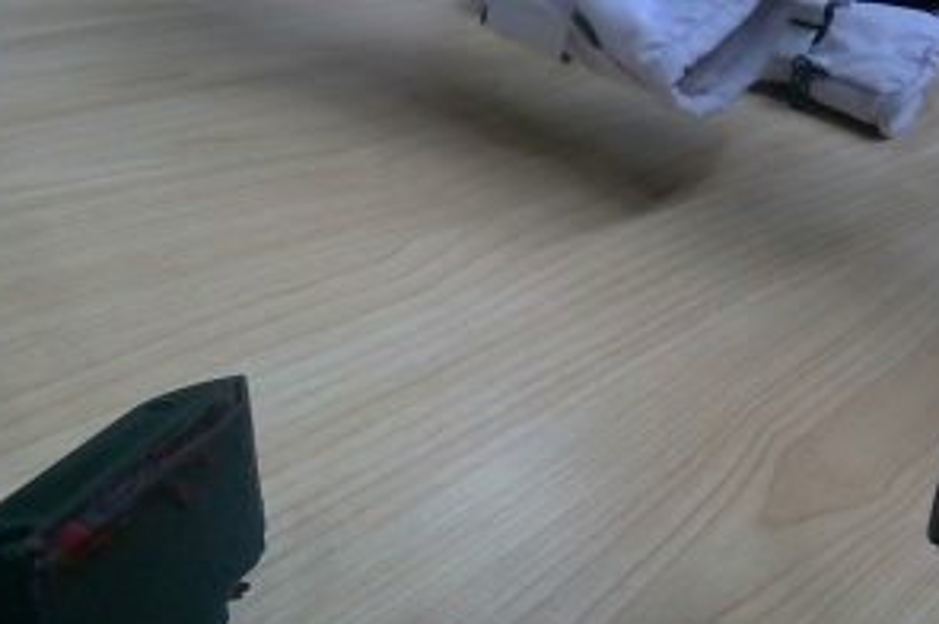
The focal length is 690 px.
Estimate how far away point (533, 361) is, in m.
0.182
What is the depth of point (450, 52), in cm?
33.4
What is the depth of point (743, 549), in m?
0.147
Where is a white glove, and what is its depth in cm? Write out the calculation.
Pixel: (867, 71)
Edge pixels: (811, 32), (932, 82)
Size in the image = √((932 − 811)² + (82 − 32)²) = 131 px
Real size ≈ 5.8 cm
Depth = focal length × real size ÷ size in the image = 690 × 5.8 ÷ 131 = 30.5 cm
